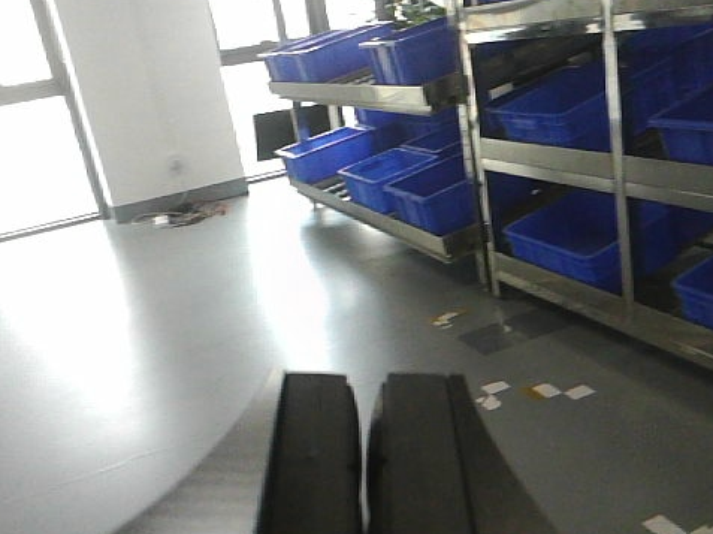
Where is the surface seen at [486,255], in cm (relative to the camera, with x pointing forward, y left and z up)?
(258.3, -45.4, 4.3)

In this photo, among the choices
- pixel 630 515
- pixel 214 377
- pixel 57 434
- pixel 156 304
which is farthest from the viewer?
pixel 156 304

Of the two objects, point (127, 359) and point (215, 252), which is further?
point (215, 252)

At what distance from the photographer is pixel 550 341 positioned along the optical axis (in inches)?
87.36

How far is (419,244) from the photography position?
2.81 metres

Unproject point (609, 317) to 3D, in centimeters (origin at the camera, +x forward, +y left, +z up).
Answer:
(206.2, -69.8, -14.0)

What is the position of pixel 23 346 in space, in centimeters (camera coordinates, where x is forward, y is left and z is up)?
(289.9, 131.2, -31.2)

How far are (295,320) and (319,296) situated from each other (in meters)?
0.23

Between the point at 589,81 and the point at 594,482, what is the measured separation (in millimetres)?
1249

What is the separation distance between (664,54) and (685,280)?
2.311ft

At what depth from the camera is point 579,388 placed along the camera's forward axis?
1949mm

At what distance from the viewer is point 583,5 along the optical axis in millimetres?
1824

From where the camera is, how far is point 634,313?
1964 millimetres

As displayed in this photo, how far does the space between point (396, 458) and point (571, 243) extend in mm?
2431

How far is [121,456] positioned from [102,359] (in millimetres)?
741

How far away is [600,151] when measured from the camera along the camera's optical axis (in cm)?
192.3

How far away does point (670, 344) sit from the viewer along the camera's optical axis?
1877 millimetres

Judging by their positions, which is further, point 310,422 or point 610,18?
point 610,18

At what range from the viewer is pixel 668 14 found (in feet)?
5.28

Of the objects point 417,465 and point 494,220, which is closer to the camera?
point 417,465

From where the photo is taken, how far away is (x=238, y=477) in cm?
8.7

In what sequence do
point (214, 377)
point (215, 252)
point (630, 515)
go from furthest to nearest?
1. point (215, 252)
2. point (214, 377)
3. point (630, 515)
